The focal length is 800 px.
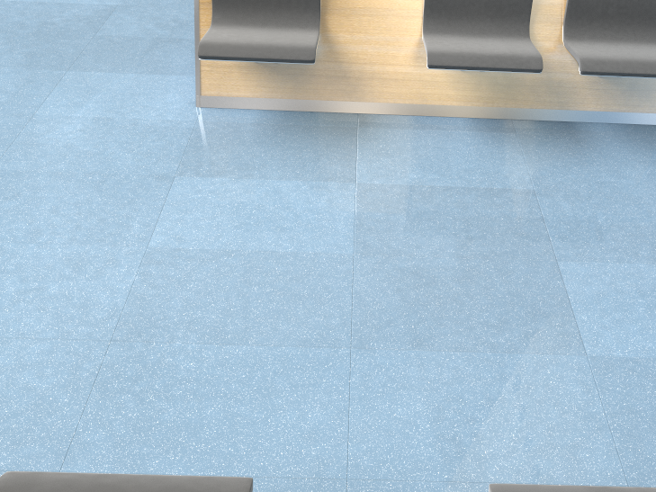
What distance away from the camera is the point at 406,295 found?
269 cm

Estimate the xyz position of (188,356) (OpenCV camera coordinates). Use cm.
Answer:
(-42, 33, 245)

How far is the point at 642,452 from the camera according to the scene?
215 cm

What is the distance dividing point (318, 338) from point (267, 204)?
31.2 inches

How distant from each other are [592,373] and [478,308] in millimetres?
429

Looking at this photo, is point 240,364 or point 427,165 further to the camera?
point 427,165

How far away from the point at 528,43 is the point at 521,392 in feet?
5.99

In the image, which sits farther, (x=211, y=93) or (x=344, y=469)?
(x=211, y=93)

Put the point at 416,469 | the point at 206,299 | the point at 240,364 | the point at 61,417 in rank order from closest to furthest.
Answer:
the point at 416,469
the point at 61,417
the point at 240,364
the point at 206,299

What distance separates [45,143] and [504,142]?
6.61 ft

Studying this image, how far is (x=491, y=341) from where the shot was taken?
2.51 meters

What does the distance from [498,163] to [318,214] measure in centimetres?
88

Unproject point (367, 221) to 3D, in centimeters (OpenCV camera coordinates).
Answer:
(15, -9, 305)

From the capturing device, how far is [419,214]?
3090 millimetres

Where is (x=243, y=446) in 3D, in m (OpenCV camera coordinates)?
(-0.23, 0.54, 2.17)

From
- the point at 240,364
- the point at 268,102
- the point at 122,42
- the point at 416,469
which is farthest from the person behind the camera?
the point at 122,42

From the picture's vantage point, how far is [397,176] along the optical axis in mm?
3319

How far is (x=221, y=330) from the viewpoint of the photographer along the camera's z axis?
254cm

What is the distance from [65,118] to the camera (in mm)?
3695

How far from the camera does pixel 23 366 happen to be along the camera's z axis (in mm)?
2412

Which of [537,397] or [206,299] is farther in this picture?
[206,299]

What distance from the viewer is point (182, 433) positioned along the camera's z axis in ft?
7.24

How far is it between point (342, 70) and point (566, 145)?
109 cm
